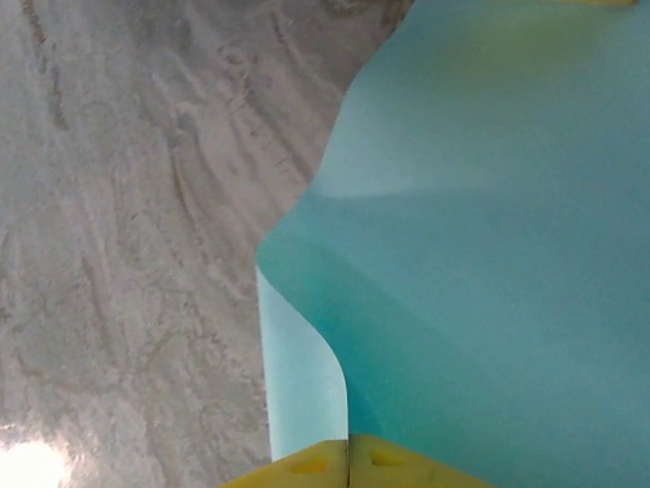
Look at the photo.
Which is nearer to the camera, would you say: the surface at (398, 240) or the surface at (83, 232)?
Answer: surface at (398, 240)
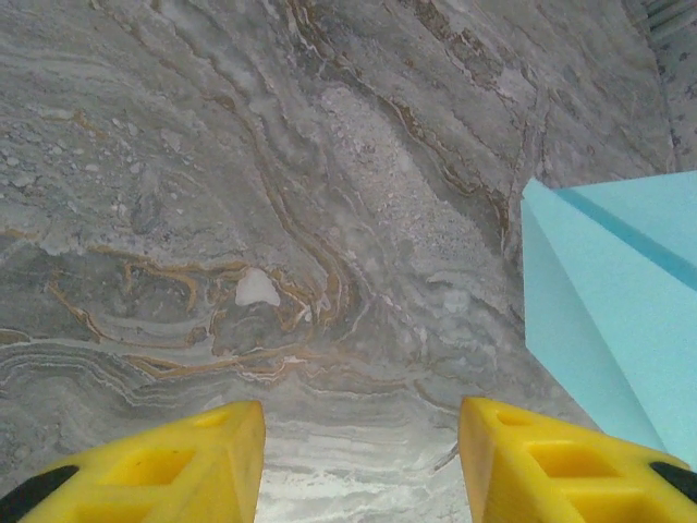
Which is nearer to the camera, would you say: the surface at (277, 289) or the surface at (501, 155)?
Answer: surface at (277, 289)
